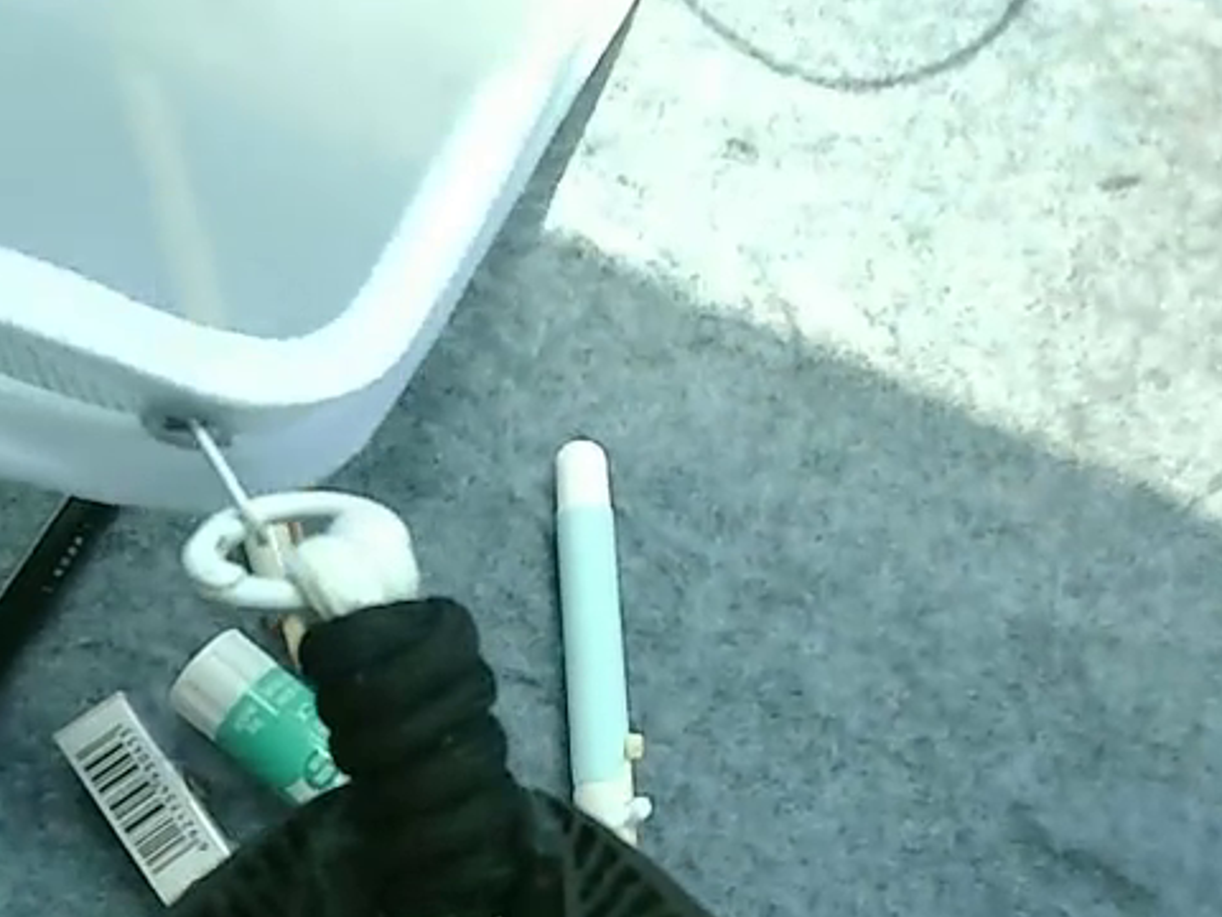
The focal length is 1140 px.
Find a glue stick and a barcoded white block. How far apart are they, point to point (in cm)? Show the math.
Glue stick: at (260, 717), depth ≈ 21.9 cm
Barcoded white block: at (143, 796), depth ≈ 21.7 cm
Offset across the image ≈ 2.6 cm
Depth offset = 21.9 - 21.7 = 0.2 cm
Distance = sqrt(offset across the image^2 + depth offset^2) = sqrt(2.6^2 + 0.2^2) = 2.6 cm
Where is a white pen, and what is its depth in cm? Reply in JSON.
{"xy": [589, 630], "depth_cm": 23.5}
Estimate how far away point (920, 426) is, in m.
0.256
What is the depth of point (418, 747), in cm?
11.2
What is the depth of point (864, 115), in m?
0.271
